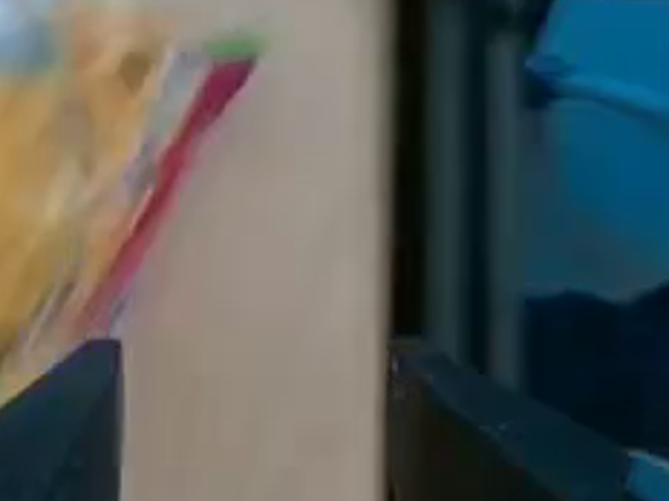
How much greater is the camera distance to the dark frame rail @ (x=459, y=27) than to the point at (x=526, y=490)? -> ~111 millimetres
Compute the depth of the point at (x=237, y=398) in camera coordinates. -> ~169 millimetres
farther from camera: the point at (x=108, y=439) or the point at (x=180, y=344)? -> the point at (x=180, y=344)
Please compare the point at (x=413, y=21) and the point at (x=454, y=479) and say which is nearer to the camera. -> the point at (x=454, y=479)
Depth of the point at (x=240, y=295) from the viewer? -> ~169 millimetres
